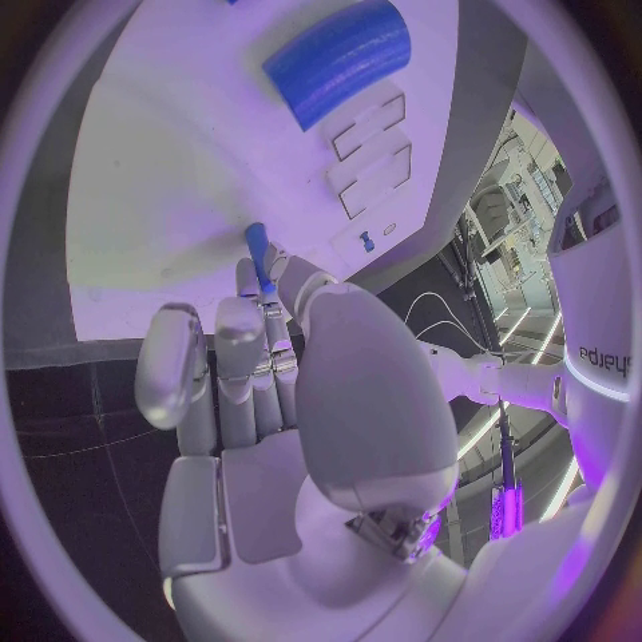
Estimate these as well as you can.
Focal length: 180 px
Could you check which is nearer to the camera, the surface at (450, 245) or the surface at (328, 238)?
The surface at (328, 238) is closer to the camera.
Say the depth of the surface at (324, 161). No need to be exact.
I'd estimate 5 in.
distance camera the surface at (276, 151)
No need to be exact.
That's 4 in.
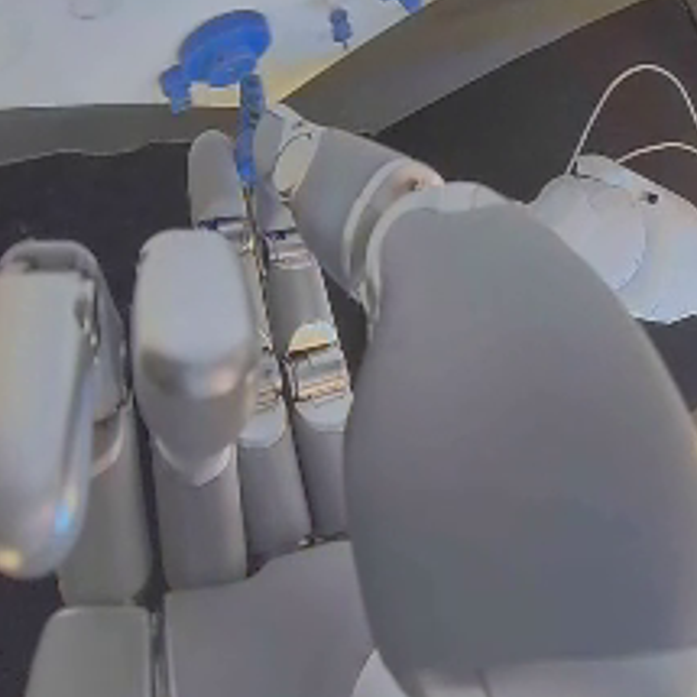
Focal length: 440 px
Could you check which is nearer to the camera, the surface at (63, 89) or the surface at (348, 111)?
The surface at (63, 89) is closer to the camera.
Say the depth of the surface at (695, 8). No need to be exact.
I'd estimate 19 in.
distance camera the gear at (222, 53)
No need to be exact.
That's 10 in.
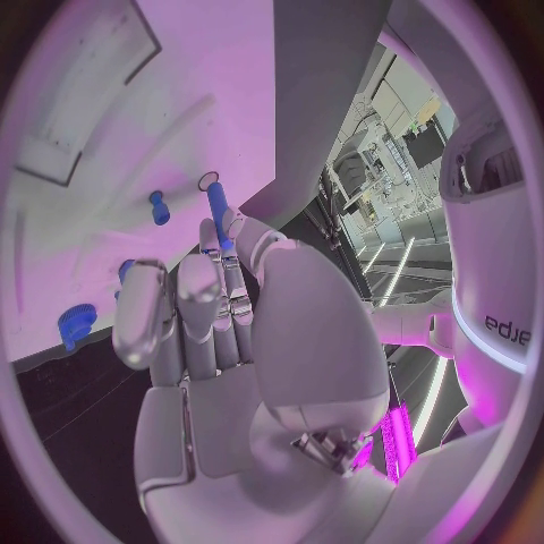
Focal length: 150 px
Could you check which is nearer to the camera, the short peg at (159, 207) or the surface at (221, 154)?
The short peg at (159, 207) is closer to the camera.
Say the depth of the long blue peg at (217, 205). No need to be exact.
I'd estimate 5 in.
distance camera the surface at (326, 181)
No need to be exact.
That's 22 in.
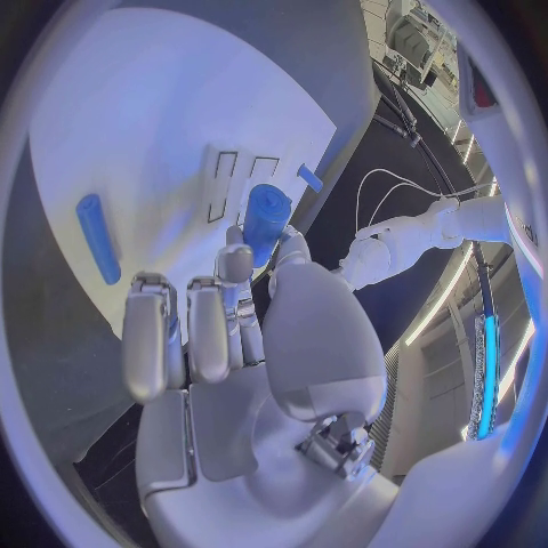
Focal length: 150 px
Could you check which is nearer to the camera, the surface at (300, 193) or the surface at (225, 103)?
The surface at (225, 103) is closer to the camera.
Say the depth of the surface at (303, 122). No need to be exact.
I'd estimate 7 in.
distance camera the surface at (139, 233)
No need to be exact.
That's 4 in.
